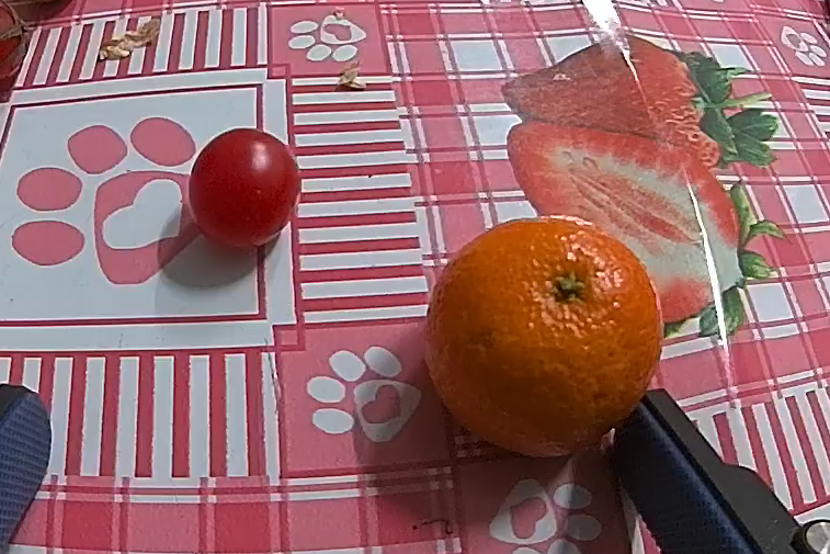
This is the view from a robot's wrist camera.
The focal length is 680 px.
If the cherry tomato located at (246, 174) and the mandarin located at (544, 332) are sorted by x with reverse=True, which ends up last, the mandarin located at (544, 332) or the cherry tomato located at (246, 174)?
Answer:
the cherry tomato
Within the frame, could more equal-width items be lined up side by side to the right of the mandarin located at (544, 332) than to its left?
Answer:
no
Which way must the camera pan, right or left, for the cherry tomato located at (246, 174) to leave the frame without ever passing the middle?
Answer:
right
